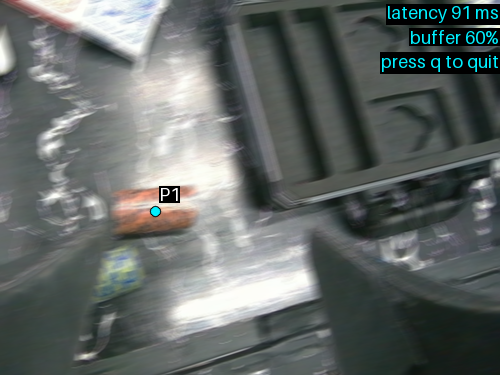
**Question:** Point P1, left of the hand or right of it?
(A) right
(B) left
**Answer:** B

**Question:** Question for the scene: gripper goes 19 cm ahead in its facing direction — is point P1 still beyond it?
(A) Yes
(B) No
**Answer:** B

